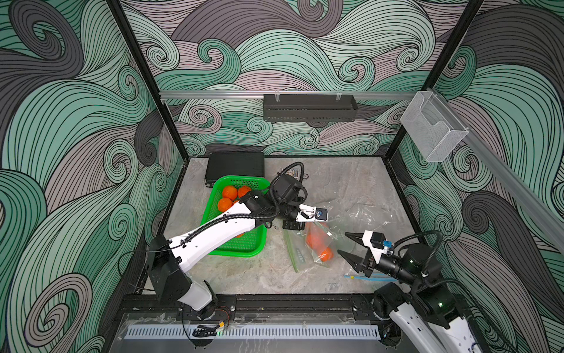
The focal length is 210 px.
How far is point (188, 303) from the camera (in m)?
0.567
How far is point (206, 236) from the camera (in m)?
0.450
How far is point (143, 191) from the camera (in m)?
0.894
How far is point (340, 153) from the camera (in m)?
1.267
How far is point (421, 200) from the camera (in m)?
1.004
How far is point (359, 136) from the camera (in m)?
1.169
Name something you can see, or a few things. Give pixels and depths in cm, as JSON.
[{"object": "orange fruit taken out", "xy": [230, 193], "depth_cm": 97.9}, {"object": "white slotted cable duct", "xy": [134, 333], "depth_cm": 70.4}, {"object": "black base rail", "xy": [310, 307], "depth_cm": 76.1}, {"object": "black hard case", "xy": [219, 165], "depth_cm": 112.2}]
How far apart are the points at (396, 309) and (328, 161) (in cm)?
76.9
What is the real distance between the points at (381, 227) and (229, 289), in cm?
68.5
